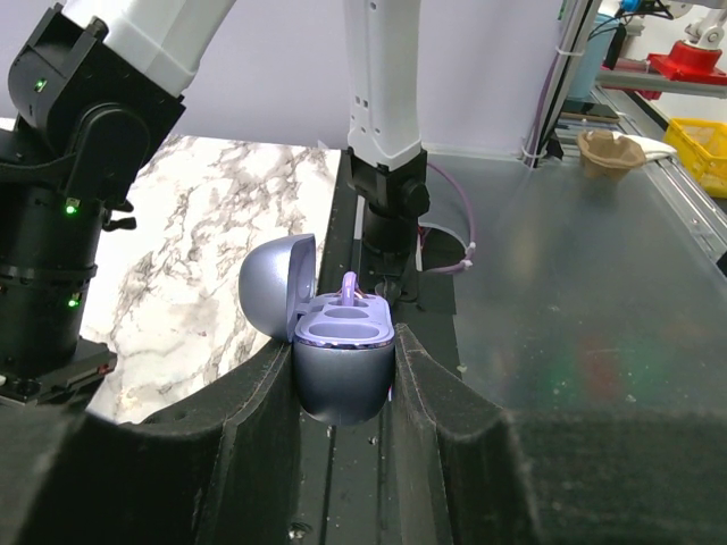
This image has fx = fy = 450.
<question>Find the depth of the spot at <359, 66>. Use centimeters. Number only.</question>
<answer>38.7</answer>
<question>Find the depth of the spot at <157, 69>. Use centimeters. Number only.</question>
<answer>23.7</answer>
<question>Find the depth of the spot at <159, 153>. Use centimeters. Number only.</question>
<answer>70.0</answer>
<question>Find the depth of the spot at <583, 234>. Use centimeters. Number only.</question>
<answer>63.9</answer>
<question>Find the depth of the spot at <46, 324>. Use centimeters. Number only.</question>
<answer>25.7</answer>
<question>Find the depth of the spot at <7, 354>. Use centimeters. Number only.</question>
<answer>24.9</answer>
